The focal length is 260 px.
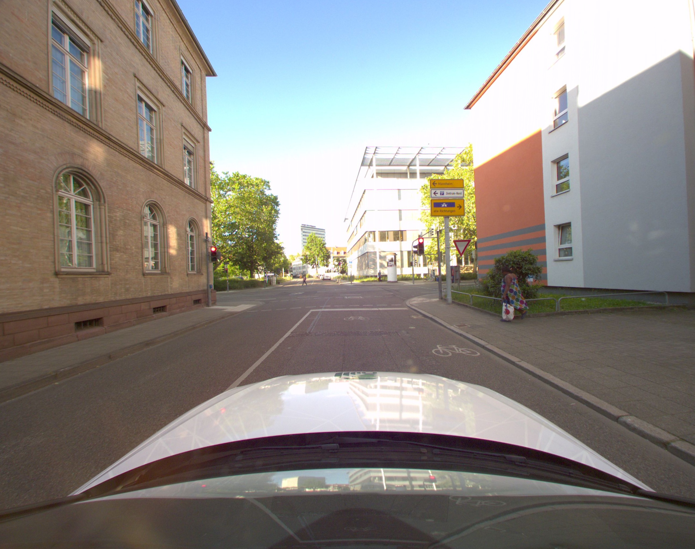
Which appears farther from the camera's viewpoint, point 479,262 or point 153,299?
point 479,262

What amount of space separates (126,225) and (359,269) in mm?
51475

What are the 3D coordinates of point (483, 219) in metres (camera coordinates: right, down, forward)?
(8.27, -3.36, 16.46)

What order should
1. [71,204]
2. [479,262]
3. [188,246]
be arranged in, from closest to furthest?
[71,204]
[188,246]
[479,262]

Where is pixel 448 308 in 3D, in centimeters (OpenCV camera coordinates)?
(375, 137, 1018)

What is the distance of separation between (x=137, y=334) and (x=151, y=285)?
3031mm

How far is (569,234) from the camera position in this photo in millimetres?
10974

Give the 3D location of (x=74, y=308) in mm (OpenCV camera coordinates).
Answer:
(-7195, 899, 6747)

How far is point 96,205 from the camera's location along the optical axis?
772 cm

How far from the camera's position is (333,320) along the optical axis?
8612mm

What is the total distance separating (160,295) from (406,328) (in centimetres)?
971

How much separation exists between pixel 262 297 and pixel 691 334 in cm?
2026

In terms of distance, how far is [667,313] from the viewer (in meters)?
6.86

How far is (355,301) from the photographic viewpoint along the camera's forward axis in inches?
554

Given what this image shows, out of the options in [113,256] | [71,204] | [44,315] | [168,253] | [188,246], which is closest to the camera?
[44,315]

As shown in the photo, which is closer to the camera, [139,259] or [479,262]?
[139,259]

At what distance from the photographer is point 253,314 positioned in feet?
37.7

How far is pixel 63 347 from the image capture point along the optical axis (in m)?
6.13

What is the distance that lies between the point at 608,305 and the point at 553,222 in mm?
5029

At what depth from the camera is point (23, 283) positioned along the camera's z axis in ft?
18.5

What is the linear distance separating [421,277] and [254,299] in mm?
29332

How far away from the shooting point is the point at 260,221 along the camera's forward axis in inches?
1322

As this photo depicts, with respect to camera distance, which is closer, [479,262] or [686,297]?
[686,297]
